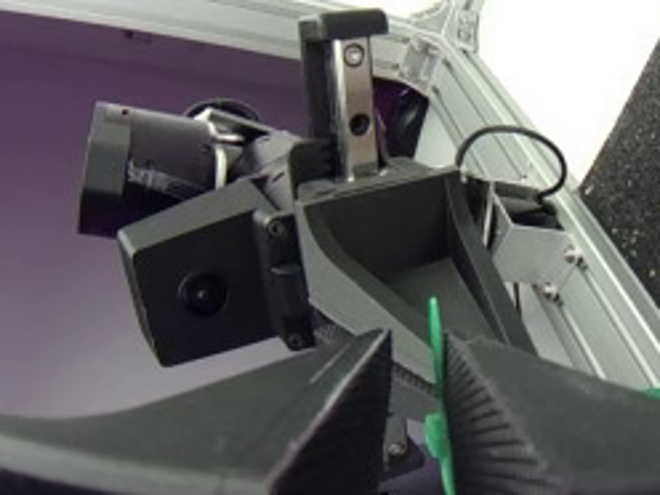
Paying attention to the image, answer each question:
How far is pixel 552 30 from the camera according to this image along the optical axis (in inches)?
22.09

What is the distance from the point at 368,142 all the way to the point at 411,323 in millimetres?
59

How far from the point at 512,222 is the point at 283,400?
423mm

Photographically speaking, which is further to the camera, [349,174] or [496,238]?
[496,238]

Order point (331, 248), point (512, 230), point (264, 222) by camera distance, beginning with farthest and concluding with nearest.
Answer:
1. point (512, 230)
2. point (264, 222)
3. point (331, 248)

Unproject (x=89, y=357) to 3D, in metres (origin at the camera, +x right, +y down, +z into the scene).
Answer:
(-0.668, 0.312, 1.563)

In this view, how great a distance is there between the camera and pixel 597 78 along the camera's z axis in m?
0.49

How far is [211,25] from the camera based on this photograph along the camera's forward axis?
2.327 ft

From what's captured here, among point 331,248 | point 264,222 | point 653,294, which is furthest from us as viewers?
point 653,294

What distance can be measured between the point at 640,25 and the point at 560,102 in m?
0.12

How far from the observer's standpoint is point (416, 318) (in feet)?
0.45

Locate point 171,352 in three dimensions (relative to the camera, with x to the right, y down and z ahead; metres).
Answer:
(-0.055, 0.036, 0.202)

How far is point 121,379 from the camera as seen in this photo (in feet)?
5.04

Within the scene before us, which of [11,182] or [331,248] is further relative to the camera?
[11,182]

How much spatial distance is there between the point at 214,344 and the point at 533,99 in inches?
19.57

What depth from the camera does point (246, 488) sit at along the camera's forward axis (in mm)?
42

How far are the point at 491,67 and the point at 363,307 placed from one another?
610 millimetres

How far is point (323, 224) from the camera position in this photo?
0.16 metres

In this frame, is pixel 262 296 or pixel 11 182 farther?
pixel 11 182

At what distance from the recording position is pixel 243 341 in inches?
8.11

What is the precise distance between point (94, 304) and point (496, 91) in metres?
1.42

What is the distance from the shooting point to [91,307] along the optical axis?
5.501 ft

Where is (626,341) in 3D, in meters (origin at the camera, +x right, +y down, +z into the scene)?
(0.205, 0.071, 0.386)
